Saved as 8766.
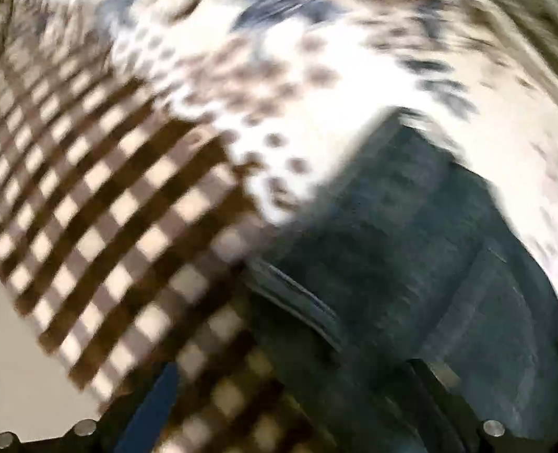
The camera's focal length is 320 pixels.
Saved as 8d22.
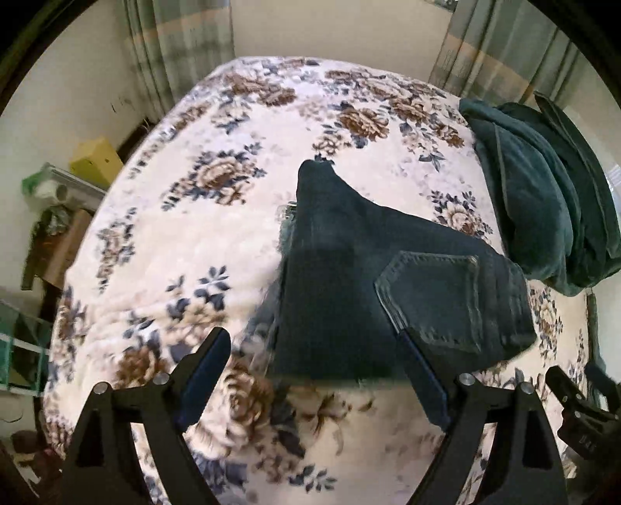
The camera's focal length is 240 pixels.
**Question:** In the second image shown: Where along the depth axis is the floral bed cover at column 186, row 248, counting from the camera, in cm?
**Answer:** 37.5 centimetres

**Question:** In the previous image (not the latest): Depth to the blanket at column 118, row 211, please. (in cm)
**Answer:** 16.4 centimetres

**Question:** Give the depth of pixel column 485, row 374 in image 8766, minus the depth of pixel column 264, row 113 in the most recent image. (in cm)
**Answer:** -41.9 centimetres

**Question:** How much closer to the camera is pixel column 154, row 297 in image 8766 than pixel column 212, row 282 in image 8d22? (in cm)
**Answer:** 19.6 centimetres

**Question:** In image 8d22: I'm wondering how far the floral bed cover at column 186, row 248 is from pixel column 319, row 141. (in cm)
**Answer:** 38.2 centimetres

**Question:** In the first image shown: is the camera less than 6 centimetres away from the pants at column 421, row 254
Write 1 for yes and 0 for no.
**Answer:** 0

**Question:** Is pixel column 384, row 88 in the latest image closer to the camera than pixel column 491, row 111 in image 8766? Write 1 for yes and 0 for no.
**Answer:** 0

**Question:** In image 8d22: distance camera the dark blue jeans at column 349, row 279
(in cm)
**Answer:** 20.1 centimetres

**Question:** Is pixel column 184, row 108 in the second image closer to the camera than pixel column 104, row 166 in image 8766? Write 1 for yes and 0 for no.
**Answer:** 0

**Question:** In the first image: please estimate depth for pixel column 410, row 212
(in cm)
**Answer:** 14.5 centimetres

